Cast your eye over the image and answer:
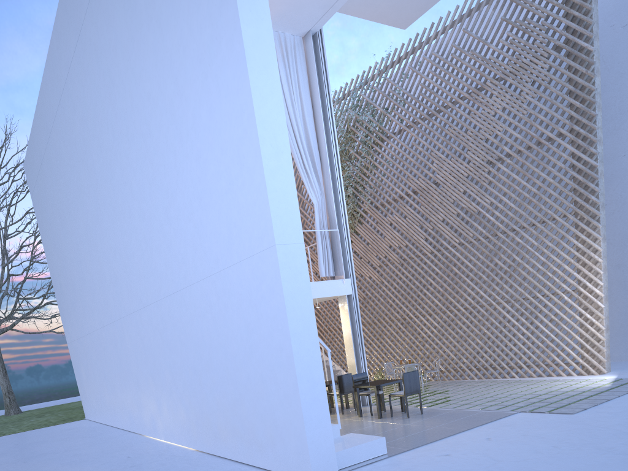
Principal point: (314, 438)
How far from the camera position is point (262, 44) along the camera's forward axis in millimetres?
2639

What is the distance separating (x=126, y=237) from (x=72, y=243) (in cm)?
253

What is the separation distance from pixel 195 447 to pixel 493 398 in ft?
9.47

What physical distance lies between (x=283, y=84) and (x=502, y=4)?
99.4 inches

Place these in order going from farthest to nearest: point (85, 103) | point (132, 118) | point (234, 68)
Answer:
point (85, 103)
point (132, 118)
point (234, 68)

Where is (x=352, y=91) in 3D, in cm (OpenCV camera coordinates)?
(53, -474, 690)

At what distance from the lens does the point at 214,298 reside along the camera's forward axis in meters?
3.58

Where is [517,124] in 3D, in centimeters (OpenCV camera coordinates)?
(216, -333, 535)

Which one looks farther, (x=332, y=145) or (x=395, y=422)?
(x=332, y=145)

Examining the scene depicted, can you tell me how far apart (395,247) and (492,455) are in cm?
473

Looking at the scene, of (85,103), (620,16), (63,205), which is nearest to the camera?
(85,103)

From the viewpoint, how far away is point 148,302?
4793 mm

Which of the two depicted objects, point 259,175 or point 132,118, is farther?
point 132,118

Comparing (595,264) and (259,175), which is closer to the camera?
(259,175)

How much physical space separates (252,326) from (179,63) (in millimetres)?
1715

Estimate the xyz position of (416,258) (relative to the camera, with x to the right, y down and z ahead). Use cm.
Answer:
(136, -239, 672)

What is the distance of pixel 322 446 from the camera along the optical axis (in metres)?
3.07

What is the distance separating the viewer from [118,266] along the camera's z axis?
533 cm

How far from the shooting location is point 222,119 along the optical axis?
2927 millimetres

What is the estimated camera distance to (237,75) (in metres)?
2.70

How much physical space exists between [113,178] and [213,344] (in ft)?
7.61

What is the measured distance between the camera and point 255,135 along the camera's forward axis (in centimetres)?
269

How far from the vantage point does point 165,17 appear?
10.5 ft
